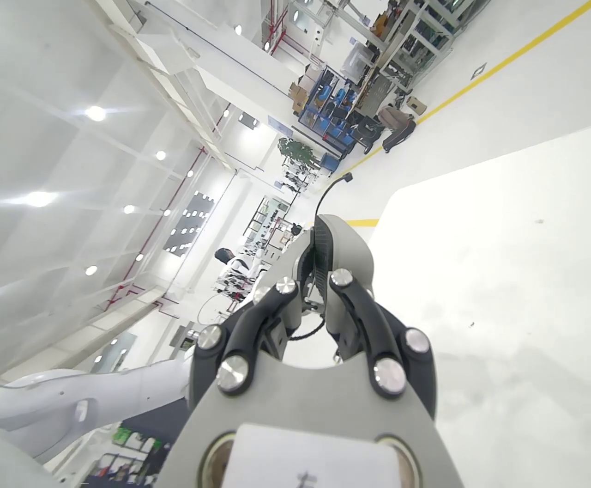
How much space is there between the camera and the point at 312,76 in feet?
14.69

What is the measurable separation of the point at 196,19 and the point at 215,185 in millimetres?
4307

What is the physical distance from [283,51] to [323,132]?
3522mm

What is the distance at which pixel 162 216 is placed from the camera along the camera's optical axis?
23.012ft

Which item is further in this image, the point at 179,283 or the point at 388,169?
the point at 179,283

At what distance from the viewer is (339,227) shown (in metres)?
0.11

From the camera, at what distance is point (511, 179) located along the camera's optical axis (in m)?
0.43

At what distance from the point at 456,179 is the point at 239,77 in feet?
18.33

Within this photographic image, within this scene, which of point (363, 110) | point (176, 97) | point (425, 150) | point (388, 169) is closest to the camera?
point (425, 150)

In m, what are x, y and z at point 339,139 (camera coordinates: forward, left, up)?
(4.865, -0.625, 2.105)

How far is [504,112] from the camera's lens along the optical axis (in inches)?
56.47

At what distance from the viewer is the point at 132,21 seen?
3.71 m

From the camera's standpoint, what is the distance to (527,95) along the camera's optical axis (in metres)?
1.34

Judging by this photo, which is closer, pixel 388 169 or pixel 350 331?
pixel 350 331

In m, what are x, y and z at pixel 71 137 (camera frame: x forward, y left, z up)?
(3.947, 4.655, 1.734)

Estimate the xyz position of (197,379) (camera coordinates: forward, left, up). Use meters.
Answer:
(0.061, 0.034, -0.045)

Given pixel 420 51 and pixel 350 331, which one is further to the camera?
pixel 420 51

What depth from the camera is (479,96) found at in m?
1.76

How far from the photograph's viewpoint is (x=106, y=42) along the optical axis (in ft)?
12.94

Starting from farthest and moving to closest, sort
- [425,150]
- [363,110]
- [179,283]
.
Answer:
[179,283], [363,110], [425,150]

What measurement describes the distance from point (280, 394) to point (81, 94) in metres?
6.37

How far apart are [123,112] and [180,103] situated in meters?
1.31

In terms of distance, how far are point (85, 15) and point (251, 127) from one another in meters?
3.98
